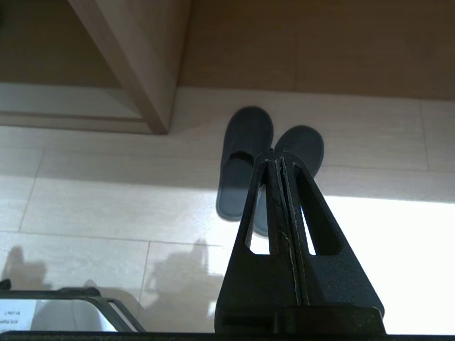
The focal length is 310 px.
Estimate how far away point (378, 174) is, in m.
0.70
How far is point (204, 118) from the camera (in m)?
0.74
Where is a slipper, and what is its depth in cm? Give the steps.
Pixel: (248, 138)
Edge pixels: (228, 219), (256, 107)
Apparent size = √((256 - 228)² + (219 - 107)²) = 115 px
Actual size ≈ 26.7 cm
Distance from the camera = focal length × actual size / apparent size = 310 × 26.7 / 115 = 72.0 cm
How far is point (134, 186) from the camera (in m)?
0.69
